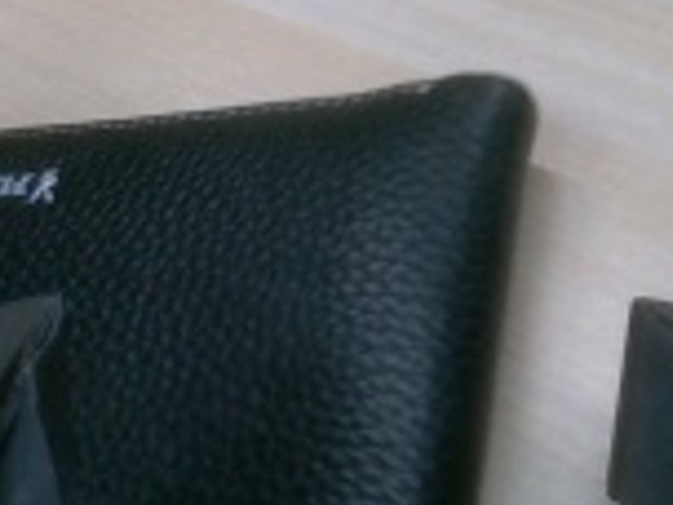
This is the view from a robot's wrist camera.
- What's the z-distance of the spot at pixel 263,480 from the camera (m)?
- About 0.112 m.
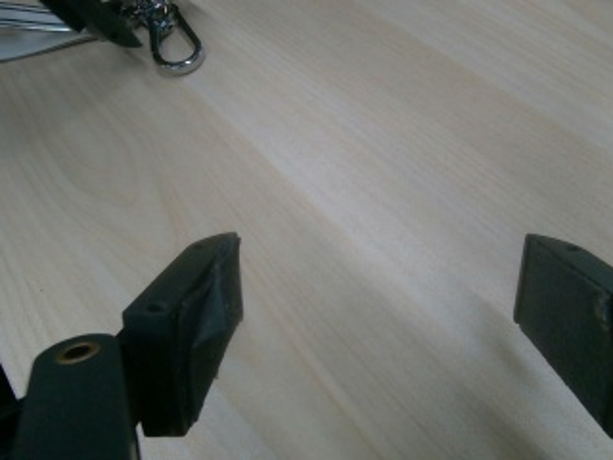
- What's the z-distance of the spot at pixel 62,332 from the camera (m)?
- About 0.142 m.
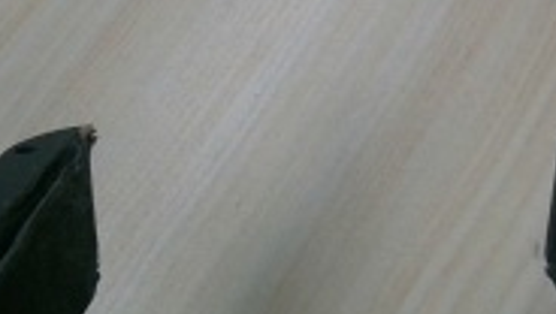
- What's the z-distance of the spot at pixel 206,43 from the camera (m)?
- About 0.182 m.
